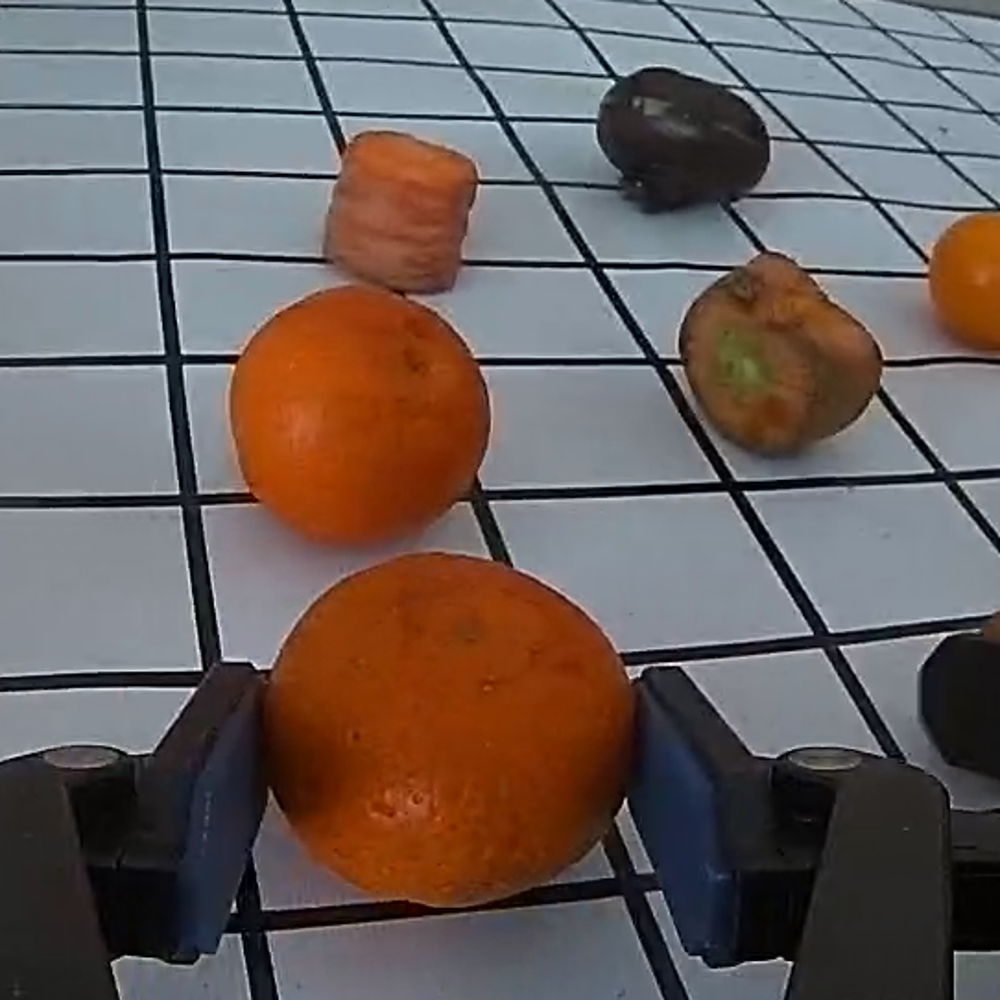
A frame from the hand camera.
Q1. Suppose this picture is shown in an ordinary, unmirrored preview. Does the dark fruit @ (683, 137) appear on the left or right side of the orange @ (447, 703)?
A1. right

Q2. If someone named the wrong side of the dark fruit @ (683, 137) for the orange @ (447, 703) from the camera's view, which side would the error say: left or right?
A2. right

Q3. Discarding the one that sits lower in the picture, which of the orange @ (447, 703) or the dark fruit @ (683, 137) is kept?
A3. the dark fruit

